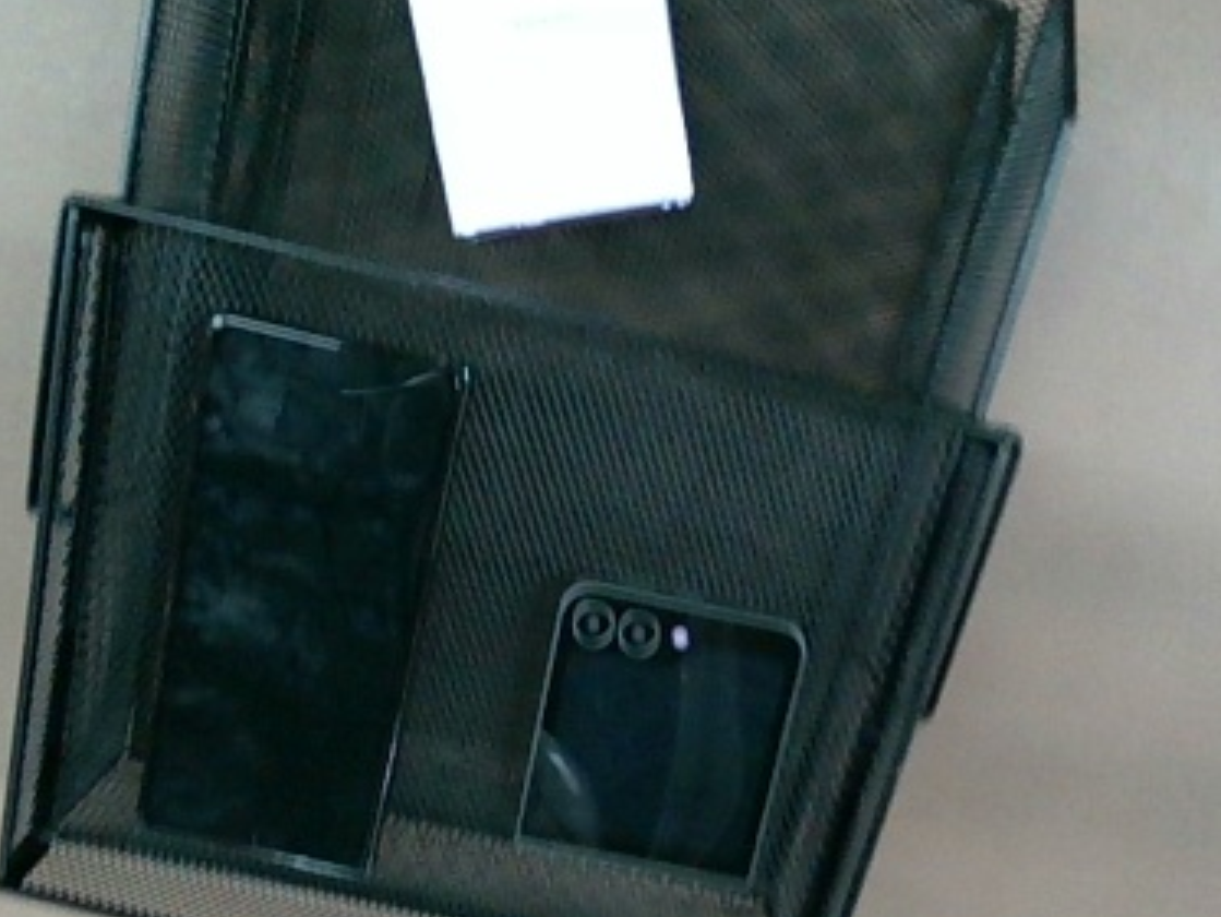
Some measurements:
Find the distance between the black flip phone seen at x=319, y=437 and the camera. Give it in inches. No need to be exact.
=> 13
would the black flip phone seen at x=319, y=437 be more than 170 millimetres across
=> No
